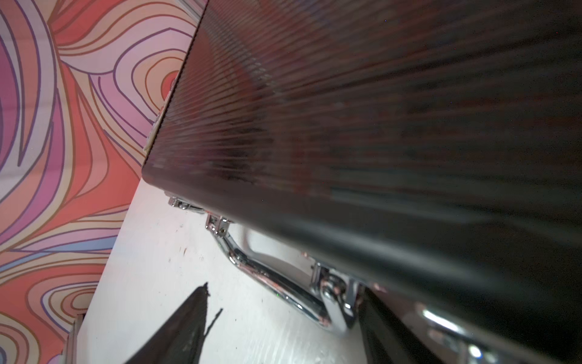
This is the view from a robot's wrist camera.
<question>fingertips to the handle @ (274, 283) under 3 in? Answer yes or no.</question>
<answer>yes</answer>
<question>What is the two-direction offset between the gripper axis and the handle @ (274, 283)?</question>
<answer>0.2 in left / 0.9 in down</answer>
